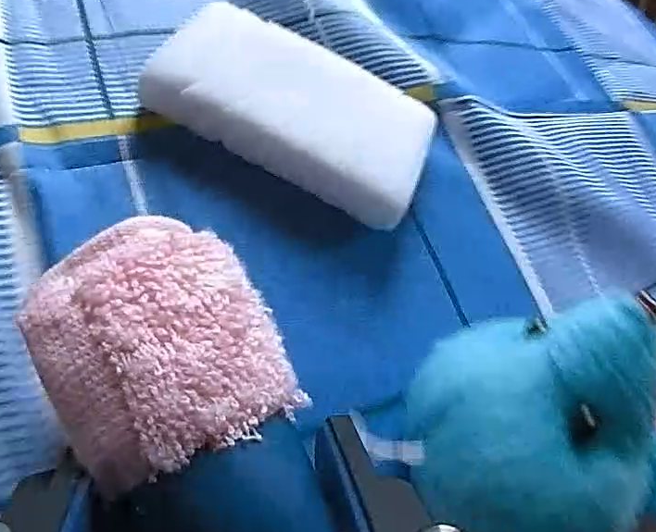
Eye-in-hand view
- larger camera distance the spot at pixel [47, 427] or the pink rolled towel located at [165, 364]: The spot at pixel [47, 427].
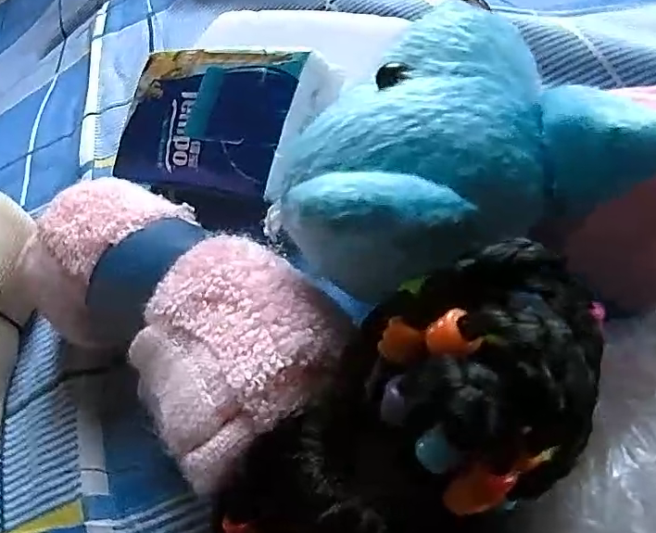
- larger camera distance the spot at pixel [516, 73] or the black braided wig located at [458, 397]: The spot at pixel [516, 73].
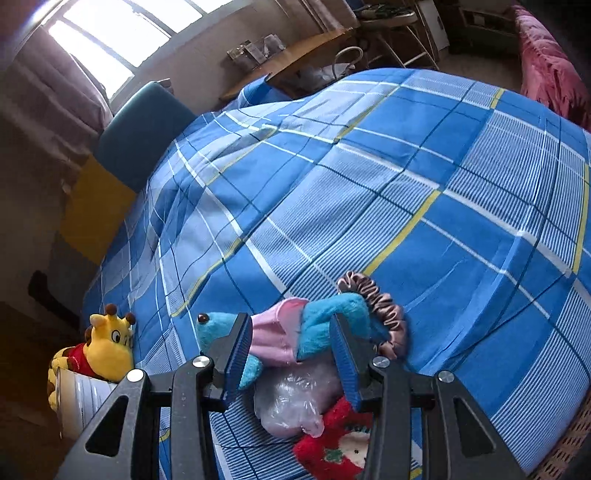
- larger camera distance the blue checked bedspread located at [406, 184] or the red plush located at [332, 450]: The blue checked bedspread.
